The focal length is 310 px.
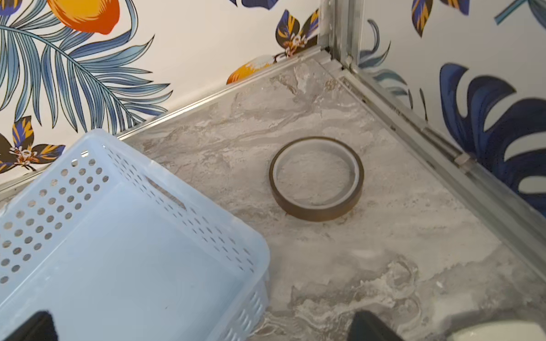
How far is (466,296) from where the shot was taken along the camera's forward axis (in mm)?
275

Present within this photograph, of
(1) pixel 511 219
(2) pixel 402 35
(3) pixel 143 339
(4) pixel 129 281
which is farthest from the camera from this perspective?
(2) pixel 402 35

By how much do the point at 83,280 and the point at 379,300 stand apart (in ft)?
0.93

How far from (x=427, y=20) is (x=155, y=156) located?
34.7 centimetres

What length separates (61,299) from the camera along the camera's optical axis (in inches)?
11.37

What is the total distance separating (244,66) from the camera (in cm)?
49.1

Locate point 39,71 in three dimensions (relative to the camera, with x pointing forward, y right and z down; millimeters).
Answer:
(362, -322, -129)

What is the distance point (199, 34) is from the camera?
0.43 meters

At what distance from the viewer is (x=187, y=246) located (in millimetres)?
311

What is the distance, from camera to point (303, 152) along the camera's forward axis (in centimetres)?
36.9

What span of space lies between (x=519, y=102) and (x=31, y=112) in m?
0.56

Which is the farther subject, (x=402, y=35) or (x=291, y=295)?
(x=402, y=35)

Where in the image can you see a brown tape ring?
[314,210]

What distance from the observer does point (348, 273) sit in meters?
0.28

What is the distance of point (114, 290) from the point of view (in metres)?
0.29

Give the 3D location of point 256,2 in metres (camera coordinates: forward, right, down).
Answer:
(0.441, -0.027, -0.228)

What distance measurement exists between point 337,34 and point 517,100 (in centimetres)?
24.2

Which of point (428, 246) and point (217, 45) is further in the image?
point (217, 45)
